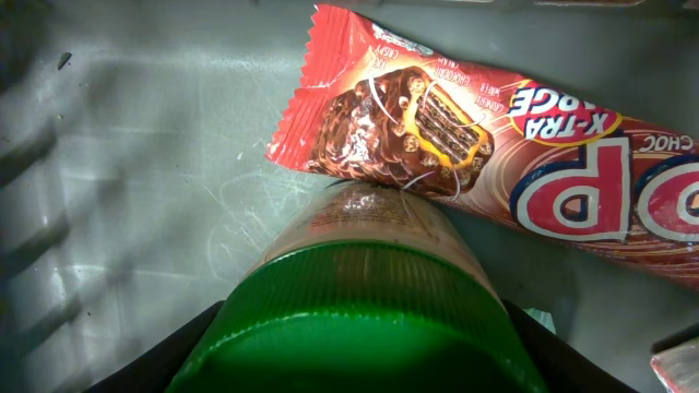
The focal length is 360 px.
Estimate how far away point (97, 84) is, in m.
0.126
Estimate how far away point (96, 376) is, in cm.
15.8
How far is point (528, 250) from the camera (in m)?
0.127
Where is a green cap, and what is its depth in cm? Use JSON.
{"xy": [357, 316], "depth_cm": 5.2}
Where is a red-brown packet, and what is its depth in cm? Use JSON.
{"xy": [413, 120], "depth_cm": 10.6}
